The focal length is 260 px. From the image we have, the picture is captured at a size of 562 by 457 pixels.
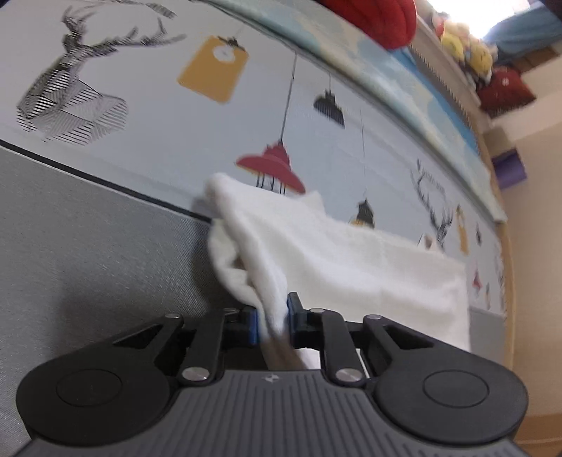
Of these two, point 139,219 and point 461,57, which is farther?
point 461,57

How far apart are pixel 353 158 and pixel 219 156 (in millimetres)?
192

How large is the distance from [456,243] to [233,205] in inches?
20.97

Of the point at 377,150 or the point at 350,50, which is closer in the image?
the point at 377,150

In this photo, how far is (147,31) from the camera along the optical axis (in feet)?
0.695

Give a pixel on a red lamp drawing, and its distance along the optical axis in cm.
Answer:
[272,165], 25.6 cm

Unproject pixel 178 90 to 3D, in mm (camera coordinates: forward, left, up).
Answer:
(219, 95, 143)

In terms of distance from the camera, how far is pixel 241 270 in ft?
0.542

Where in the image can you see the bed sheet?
[105,267]

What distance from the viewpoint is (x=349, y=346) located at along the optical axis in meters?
0.075

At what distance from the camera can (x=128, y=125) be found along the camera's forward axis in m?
0.187

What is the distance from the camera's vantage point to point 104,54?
0.592ft

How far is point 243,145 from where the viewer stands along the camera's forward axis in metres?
0.244

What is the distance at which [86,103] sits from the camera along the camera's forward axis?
0.166 metres

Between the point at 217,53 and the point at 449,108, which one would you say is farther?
the point at 449,108

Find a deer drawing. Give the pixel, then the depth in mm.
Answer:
(70, 95), 158 mm

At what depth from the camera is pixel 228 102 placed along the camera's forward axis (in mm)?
247

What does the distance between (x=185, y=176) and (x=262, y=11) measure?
0.341 metres

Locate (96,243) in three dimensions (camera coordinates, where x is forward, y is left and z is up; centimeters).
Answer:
(15.6, 12.7, -0.6)

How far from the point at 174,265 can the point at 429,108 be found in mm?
789
